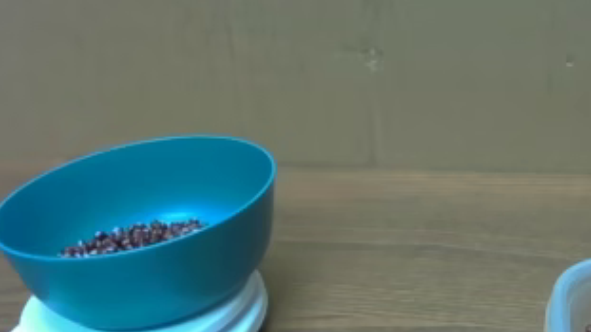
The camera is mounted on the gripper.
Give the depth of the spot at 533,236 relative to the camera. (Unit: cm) 48.1 cm, roughly.
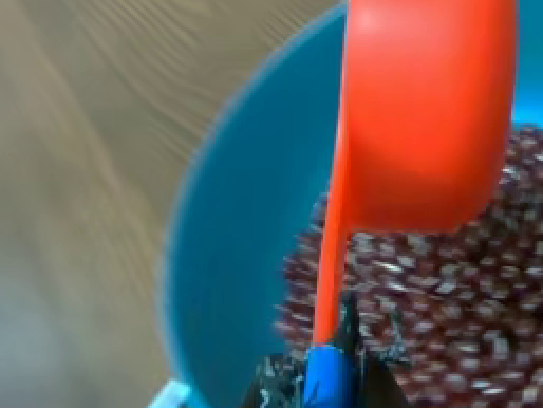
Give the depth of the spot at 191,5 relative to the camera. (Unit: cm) 52.1 cm, roughly.
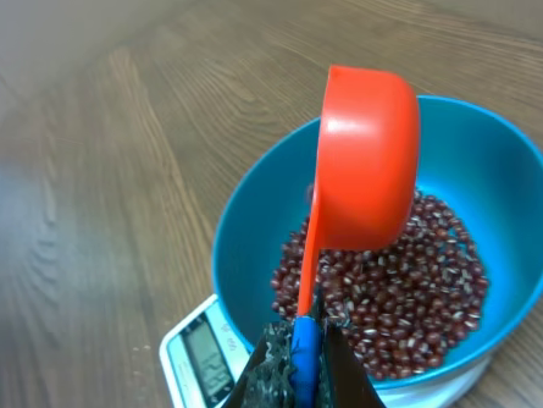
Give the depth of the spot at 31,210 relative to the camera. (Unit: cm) 54.7 cm, roughly.
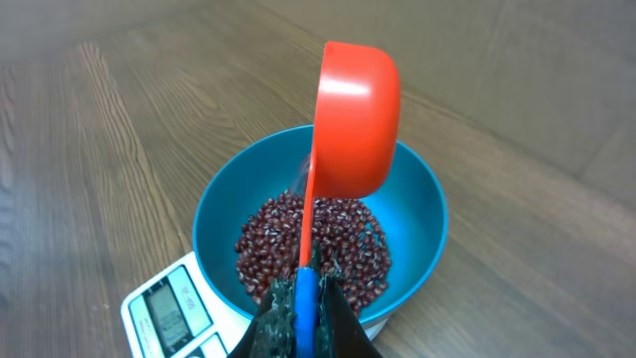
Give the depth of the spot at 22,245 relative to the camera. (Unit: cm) 34.7 cm, roughly.
